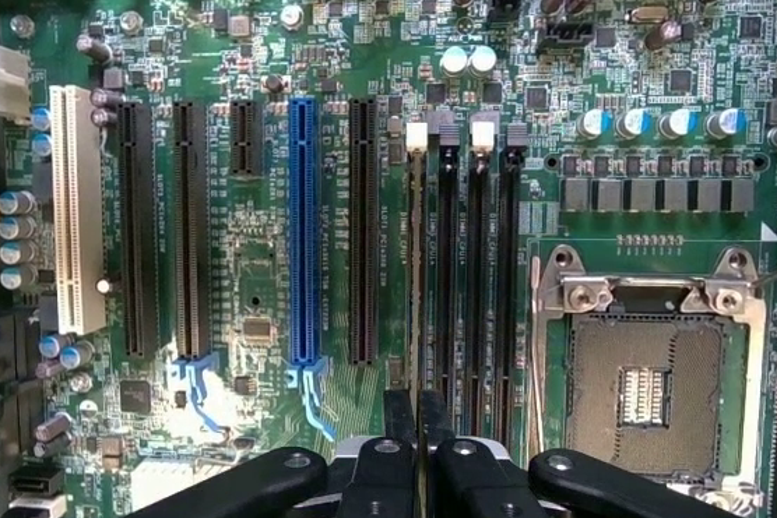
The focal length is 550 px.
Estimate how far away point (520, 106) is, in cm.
18.2
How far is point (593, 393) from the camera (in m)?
0.186
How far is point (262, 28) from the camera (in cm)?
18.9
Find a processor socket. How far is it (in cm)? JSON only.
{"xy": [649, 393], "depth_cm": 18.5}
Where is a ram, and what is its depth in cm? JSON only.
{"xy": [414, 261], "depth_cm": 18.4}
